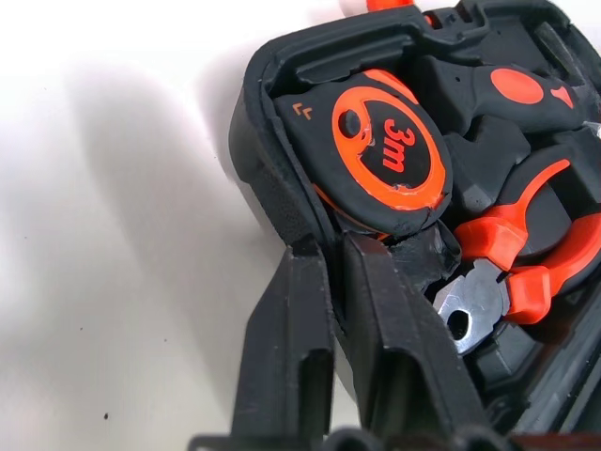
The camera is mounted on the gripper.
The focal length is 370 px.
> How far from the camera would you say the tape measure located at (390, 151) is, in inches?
4.4 inches
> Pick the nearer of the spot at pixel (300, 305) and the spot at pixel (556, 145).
The spot at pixel (300, 305)
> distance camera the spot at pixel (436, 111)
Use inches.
5.5 inches
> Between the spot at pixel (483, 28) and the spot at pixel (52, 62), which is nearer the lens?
The spot at pixel (52, 62)
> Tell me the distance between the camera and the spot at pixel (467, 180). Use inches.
4.9 inches
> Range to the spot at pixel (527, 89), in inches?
6.0 inches
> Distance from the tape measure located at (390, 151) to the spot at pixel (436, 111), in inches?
1.7 inches
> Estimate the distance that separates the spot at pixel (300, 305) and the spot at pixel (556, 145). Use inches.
5.6 inches
